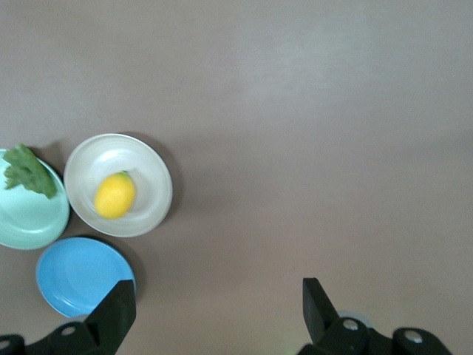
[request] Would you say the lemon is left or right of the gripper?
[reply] left
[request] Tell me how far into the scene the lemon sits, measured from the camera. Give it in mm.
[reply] 488
